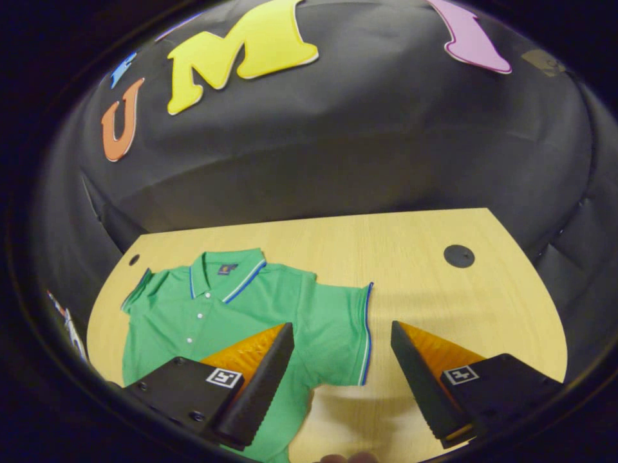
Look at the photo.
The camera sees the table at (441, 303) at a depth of 212 mm.
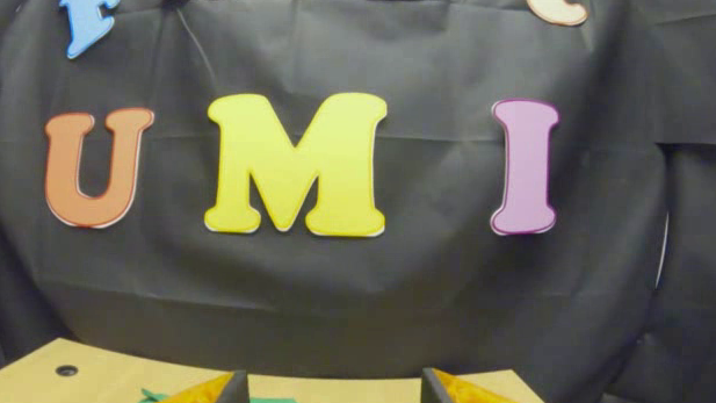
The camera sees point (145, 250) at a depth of 675 mm.
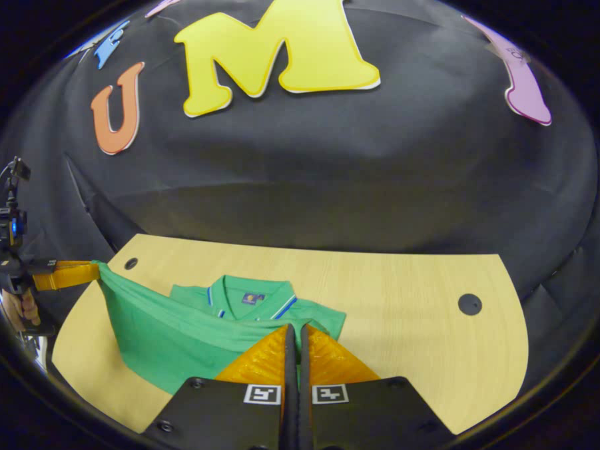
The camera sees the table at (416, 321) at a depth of 285 mm.
